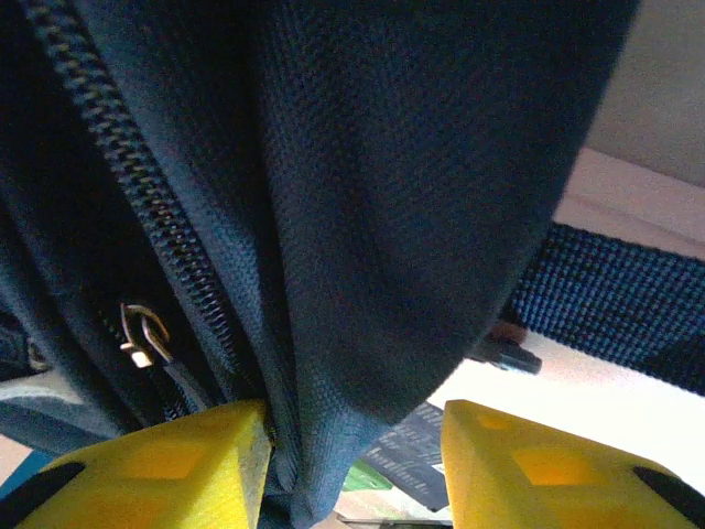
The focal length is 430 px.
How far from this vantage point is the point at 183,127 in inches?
2.39

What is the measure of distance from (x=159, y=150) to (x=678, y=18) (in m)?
0.08

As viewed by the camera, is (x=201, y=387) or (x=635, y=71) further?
(x=201, y=387)

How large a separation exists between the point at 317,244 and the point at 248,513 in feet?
0.17

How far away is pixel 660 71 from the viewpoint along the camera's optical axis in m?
0.07

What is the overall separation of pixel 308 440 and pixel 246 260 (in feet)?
0.14

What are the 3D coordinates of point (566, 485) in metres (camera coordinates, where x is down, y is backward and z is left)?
(0.031, -0.060, -0.031)

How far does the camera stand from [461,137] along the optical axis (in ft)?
0.20

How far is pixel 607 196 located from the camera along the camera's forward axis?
0.09 metres

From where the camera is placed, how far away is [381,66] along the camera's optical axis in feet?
0.20

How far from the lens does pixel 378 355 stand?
0.266 ft

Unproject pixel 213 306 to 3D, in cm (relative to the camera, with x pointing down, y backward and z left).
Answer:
(0.8, -8.1, 2.6)

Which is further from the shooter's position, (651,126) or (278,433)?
(278,433)

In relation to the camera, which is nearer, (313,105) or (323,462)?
(313,105)

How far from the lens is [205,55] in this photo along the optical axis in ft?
0.19

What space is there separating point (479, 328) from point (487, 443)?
0.064ft

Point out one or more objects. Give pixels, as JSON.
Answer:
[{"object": "navy strap", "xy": [617, 299]}]

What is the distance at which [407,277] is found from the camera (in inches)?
2.95
